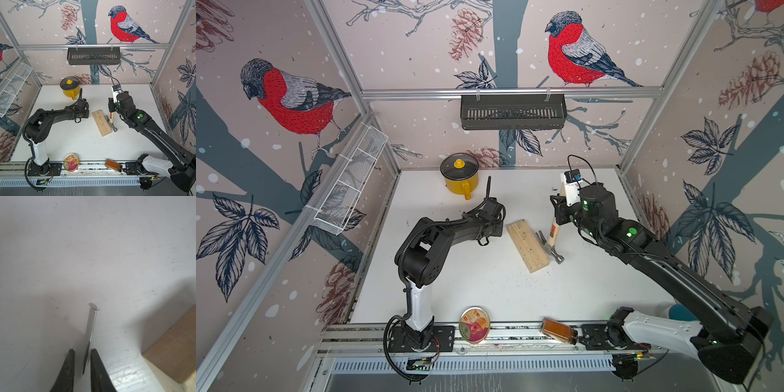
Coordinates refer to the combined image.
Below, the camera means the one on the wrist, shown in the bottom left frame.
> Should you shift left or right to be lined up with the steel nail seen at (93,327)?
Going by the photo, right.
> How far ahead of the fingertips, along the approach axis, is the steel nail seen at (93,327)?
1.6 cm or so.
